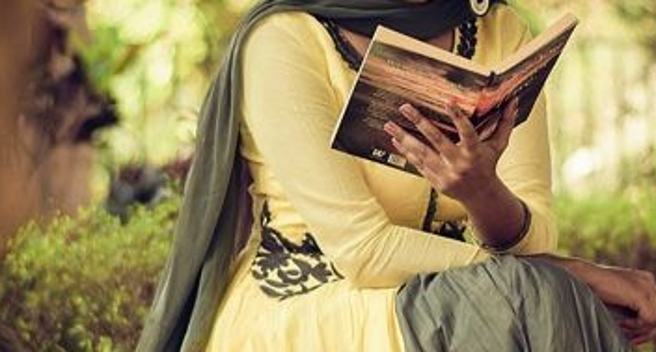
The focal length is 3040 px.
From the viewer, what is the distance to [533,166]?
5318 mm

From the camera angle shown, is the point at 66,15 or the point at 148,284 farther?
the point at 66,15

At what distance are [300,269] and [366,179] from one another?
18cm

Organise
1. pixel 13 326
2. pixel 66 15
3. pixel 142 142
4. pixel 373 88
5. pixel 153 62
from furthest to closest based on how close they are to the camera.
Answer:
pixel 153 62
pixel 142 142
pixel 66 15
pixel 13 326
pixel 373 88

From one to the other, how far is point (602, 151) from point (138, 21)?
2.45 meters

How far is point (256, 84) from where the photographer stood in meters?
4.94

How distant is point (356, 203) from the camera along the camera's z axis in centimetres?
483

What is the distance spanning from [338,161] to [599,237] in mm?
4609

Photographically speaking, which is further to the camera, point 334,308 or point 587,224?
point 587,224

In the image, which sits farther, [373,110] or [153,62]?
[153,62]

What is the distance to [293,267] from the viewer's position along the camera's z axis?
5.08 m

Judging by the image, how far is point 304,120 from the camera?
4877mm

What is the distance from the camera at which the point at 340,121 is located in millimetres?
4543

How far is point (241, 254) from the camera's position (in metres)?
5.29

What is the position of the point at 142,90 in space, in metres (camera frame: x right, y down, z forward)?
(-0.75, -0.34, 12.24)

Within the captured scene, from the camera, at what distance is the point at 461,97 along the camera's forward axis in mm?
4551

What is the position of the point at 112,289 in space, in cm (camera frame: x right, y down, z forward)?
(-52, 27, 736)

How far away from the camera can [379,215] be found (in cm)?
485

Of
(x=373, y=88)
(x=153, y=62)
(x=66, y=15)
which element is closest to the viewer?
(x=373, y=88)

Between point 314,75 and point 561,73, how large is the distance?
10334mm

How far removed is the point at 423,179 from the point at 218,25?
9.82m

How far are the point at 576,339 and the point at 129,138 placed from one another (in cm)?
1020

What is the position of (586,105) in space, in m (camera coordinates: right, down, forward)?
(1.25, -0.34, 14.68)
